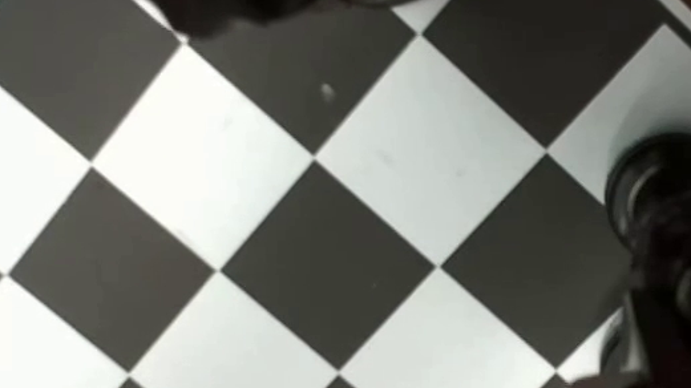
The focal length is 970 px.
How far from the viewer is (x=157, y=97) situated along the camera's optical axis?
24.8 centimetres

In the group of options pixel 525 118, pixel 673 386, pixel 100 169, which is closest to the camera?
pixel 673 386

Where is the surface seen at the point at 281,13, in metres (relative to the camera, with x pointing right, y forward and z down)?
(-0.008, 0.131, -0.023)

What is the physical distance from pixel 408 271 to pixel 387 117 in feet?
0.13

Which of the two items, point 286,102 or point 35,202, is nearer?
point 286,102

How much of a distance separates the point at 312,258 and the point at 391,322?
0.99 inches

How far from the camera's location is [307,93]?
23.8cm

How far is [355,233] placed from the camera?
0.24 m

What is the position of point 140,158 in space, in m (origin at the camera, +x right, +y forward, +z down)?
(-0.048, 0.253, -0.008)

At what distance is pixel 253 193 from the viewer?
24.8 cm

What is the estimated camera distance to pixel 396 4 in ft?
0.73

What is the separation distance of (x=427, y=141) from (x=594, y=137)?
1.56 inches

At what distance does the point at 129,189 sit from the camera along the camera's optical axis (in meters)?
0.26

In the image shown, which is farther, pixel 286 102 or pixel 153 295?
pixel 153 295

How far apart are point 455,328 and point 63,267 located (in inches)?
3.97

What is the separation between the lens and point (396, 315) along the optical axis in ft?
0.81

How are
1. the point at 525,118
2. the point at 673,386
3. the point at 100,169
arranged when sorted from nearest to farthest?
the point at 673,386
the point at 525,118
the point at 100,169

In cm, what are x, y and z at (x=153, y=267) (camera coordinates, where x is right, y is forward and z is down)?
(-4.7, 26.0, 1.9)

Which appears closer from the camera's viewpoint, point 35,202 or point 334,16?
point 334,16

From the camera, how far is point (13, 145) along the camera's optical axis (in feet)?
0.86

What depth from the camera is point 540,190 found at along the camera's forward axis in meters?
0.23

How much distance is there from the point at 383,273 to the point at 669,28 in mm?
91
